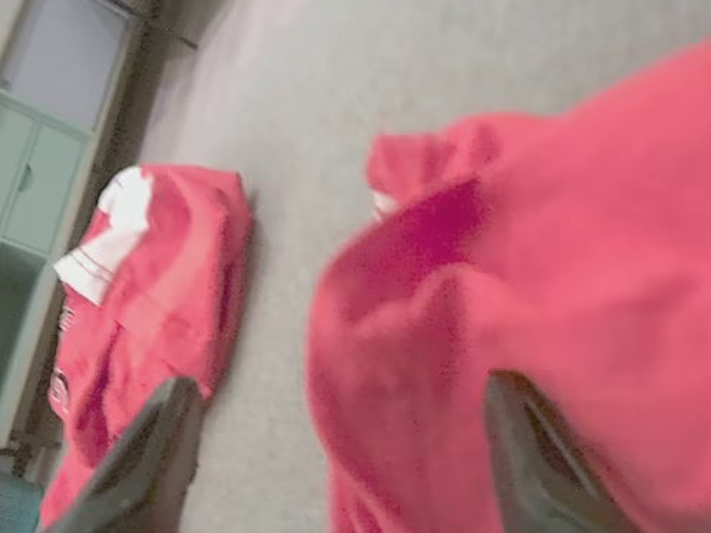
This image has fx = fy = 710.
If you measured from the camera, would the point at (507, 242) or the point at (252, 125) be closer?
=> point at (507, 242)
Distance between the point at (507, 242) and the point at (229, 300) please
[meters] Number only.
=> 0.200
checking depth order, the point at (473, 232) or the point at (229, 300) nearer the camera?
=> point at (473, 232)
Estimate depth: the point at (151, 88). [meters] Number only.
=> 2.583
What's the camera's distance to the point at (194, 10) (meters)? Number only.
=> 2.464
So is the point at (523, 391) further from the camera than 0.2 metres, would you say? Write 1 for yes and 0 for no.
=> 0
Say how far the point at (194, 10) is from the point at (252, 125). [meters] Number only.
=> 2.259
